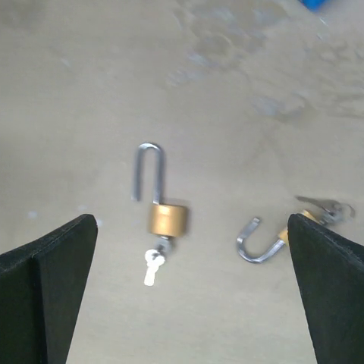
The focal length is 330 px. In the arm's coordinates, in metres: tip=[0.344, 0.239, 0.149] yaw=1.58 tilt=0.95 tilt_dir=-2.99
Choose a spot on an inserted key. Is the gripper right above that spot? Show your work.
Inserted key: at (152, 265)
Spot straight below the gripper: (224, 210)
Offset right in the picture ~ -0.065 m
Offset up in the picture ~ -0.050 m
Picture right, in the arm's axes = (cos(yaw), sin(yaw)) = (cos(1.58), sin(1.58)) = (-0.009, 1.000)
Picture up, in the arm's axes = (-sin(yaw), cos(yaw)) = (-1.000, -0.009)
Move = offset right * picture right + offset up * picture up = -0.065 * (-0.009, 1.000) + (-0.050) * (-1.000, -0.009) = (0.051, -0.065) m
Goal = tip + move = (0.344, 0.239) + (0.051, -0.065) = (0.395, 0.174) m
Length of the move = sqrt(0.051**2 + (-0.065)**2) = 0.083 m
Lined up (within 0.02 m)? 0.083 >= 0.02, so no
